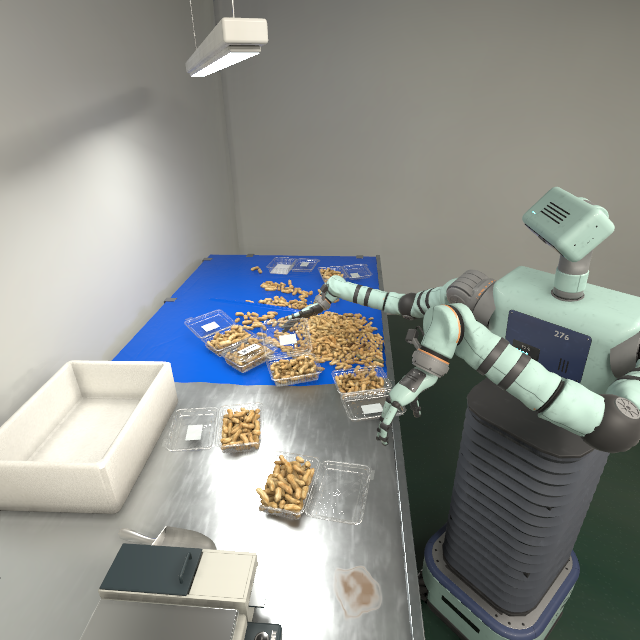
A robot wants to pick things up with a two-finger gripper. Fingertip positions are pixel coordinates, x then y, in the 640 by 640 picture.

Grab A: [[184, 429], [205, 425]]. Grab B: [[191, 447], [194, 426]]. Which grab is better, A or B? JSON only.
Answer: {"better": "B", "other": "slips"}

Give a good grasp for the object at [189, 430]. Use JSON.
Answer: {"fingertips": [[183, 437], [205, 435]]}

